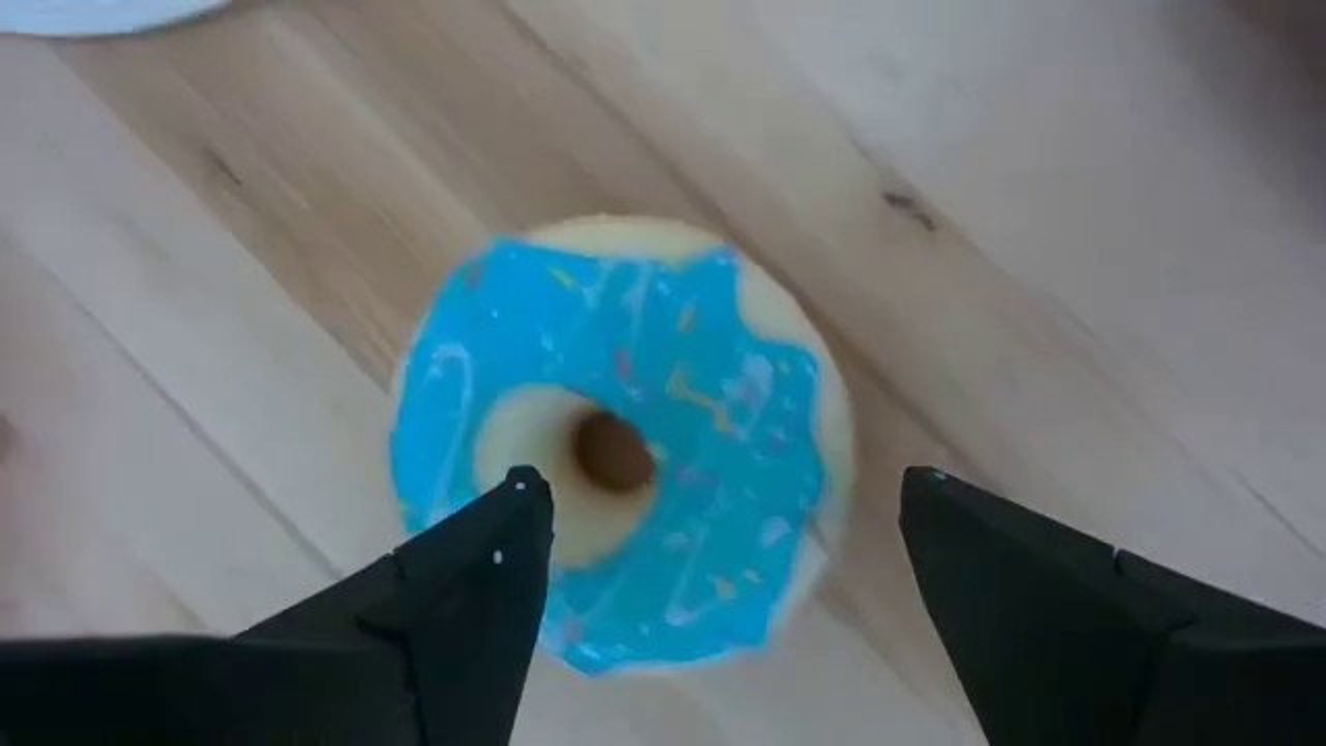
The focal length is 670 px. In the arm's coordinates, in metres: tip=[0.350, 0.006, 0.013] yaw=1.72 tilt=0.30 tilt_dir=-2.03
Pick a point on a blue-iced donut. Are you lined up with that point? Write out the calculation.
Blue-iced donut: at (610, 313)
Spot straight below the gripper: (725, 493)
Gap right in the picture ≈ -0.018 m
Gap up in the picture ≈ 0.029 m
Picture right, in the arm's axes = (cos(yaw), sin(yaw)) = (cos(1.72), sin(1.72)) = (-0.149, 0.989)
Picture up, in the arm's axes = (-sin(yaw), cos(yaw)) = (-0.989, -0.149)
Move = gap right × picture right + gap up × picture up = -0.018 × (-0.149, 0.989) + 0.029 × (-0.989, -0.149) = (-0.026, -0.022) m
Target = tip + move = (0.350, 0.006) + (-0.026, -0.022) = (0.324, -0.016) m
Length of the move = √((-0.026)² + (-0.022)²) = 0.034 m
Lined up (within 0.02 m)? 0.034 ≥ 0.02, so no
